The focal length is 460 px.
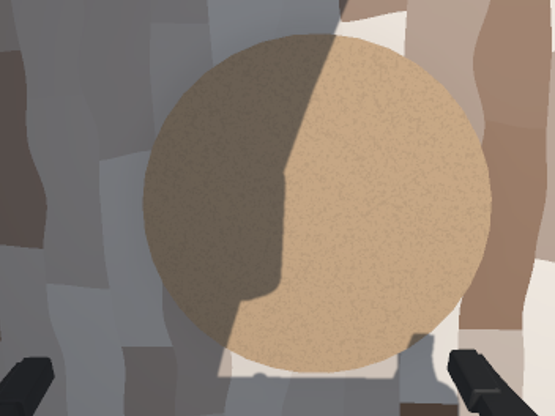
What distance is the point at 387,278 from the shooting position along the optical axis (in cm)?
14.1

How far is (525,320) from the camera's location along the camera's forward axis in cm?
14.5

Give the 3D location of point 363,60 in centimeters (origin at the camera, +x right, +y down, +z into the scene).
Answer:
(2.4, -4.1, 12.8)

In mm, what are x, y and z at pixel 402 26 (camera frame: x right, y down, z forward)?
(36, -52, 129)

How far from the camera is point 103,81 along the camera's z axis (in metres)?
0.139

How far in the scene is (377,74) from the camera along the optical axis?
0.129m

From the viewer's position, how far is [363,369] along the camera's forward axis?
0.153 metres

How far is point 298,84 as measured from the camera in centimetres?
13.1

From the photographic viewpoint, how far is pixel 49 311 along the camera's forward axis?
0.513 feet

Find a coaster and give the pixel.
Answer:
(317, 204)

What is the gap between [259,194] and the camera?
13.9cm
